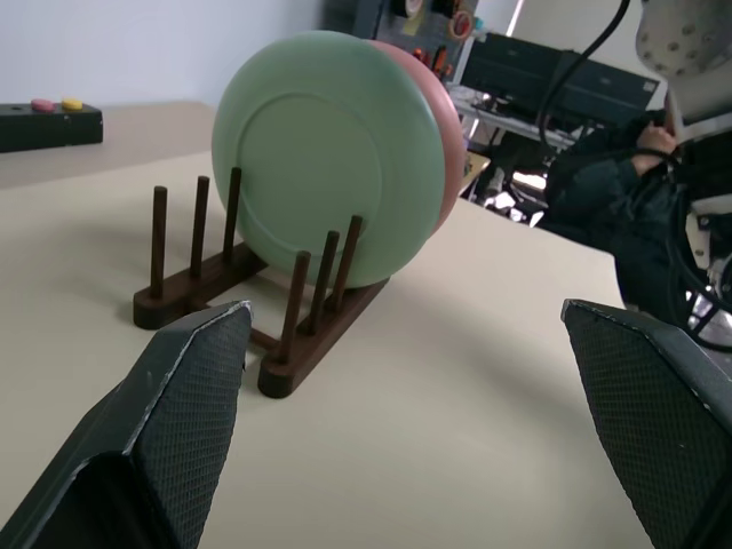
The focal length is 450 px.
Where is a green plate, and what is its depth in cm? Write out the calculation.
Location: (328, 130)
Edge pixels: (268, 46), (390, 275)
Span in pixels = √((390 - 268)² + (275 - 46)²) = 259 px
Actual span ≈ 17.4 cm
Distance from the camera = focal length × actual span / span in pixels = 450 × 17.4 / 259 = 30.2 cm
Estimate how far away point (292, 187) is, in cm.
32.0
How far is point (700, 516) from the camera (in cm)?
6.3
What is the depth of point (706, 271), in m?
0.307
